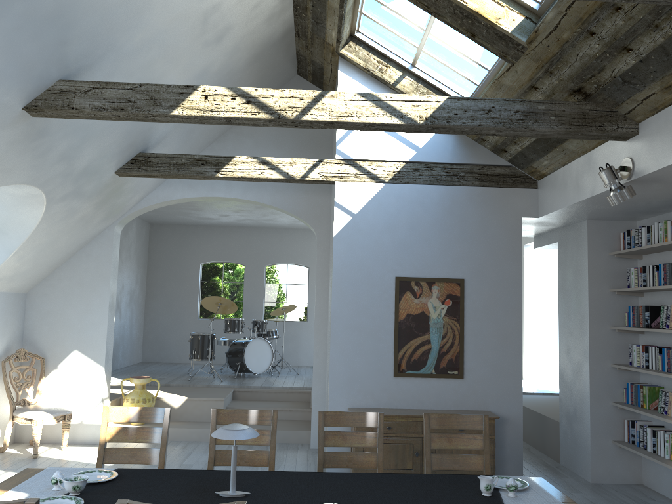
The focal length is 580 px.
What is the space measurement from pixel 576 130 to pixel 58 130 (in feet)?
13.5

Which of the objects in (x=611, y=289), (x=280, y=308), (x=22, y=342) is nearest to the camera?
(x=611, y=289)

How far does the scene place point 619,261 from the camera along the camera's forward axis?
6291 mm

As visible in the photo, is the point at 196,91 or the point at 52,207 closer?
the point at 196,91

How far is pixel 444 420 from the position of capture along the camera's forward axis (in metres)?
4.14

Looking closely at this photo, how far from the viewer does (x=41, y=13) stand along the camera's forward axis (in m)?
3.59

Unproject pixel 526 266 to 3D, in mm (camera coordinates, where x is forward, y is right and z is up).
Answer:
(11134, 3647, -270)

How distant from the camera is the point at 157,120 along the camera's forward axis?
4383mm

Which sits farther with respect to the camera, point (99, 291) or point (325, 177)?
point (99, 291)

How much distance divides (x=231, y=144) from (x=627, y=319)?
509 cm

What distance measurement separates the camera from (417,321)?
6.14m

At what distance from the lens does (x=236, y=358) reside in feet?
33.1

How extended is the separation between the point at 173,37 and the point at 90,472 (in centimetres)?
341

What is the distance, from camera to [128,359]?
37.4 feet

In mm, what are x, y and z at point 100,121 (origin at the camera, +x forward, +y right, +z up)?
(5121, -2076, 1152)

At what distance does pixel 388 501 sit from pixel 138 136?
442 centimetres

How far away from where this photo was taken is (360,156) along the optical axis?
6.29 meters

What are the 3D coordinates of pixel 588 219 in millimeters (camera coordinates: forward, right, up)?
(6308, 2742, 352)

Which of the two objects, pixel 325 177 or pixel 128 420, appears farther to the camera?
pixel 325 177

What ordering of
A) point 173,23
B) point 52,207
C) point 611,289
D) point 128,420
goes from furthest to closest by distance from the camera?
1. point 611,289
2. point 52,207
3. point 173,23
4. point 128,420

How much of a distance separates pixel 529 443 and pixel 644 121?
16.2ft

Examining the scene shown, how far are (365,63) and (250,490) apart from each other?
15.3ft

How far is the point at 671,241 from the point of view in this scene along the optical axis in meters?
5.19
